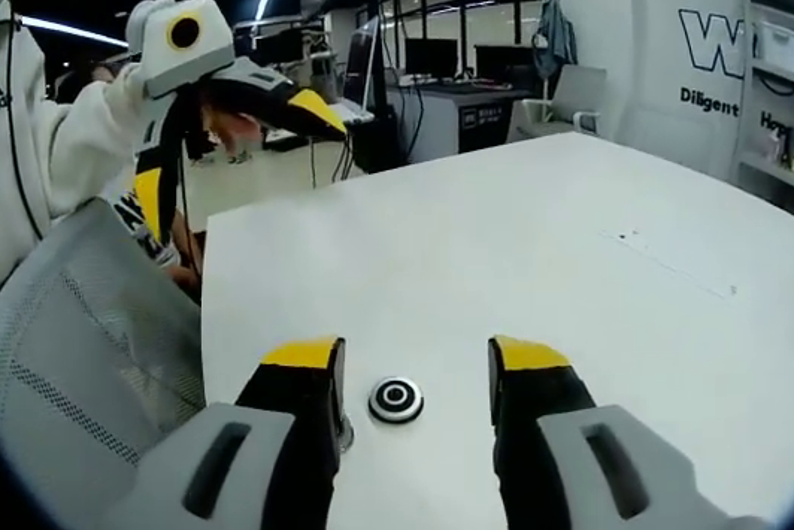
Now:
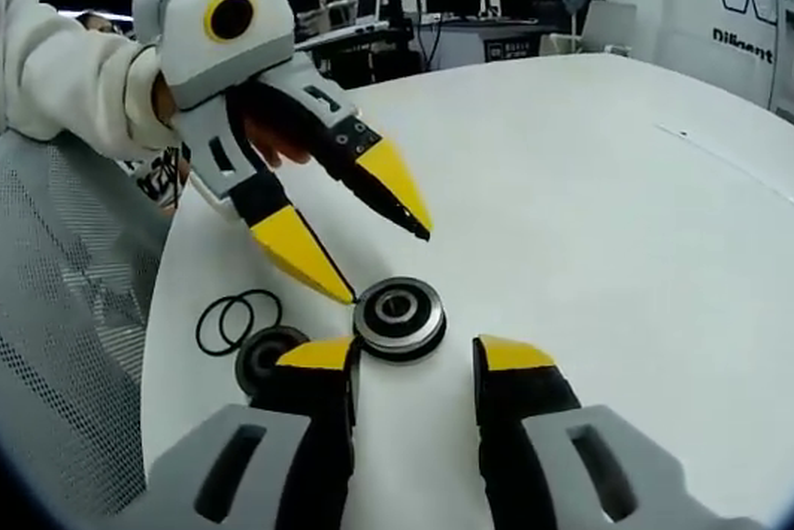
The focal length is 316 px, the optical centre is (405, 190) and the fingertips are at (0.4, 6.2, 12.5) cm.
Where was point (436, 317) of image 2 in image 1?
[418, 400]
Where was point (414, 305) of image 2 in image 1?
[405, 394]
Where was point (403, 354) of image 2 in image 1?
[398, 421]
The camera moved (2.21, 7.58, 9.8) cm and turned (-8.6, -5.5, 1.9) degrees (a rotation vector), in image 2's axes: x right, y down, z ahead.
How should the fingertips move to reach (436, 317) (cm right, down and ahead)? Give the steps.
Same point in image 1: (418, 400)
Lens distortion: too large to triangulate
Depth by eye ~ 13.1 cm
Right of the camera ~ 1.4 cm
Down from the camera ~ 5.6 cm
Offset = (right, down, depth) - fingertips = (1.4, 5.6, 13.1) - (0.4, 6.2, 12.5) = (1.0, -0.6, 0.6) cm
Would the fingertips close on that exact spot? maybe
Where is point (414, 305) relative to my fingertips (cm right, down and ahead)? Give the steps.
Same point in image 1: (405, 394)
Lens distortion: too large to triangulate
Depth by eye ~ 13.6 cm
Right of the camera ~ 0.4 cm
Down from the camera ~ 5.2 cm
Offset = (right, down, depth) - fingertips = (0.4, 5.2, 13.6) - (0.4, 6.2, 12.5) = (0.0, -1.0, 1.1) cm
Would the fingertips close on that exact spot? maybe
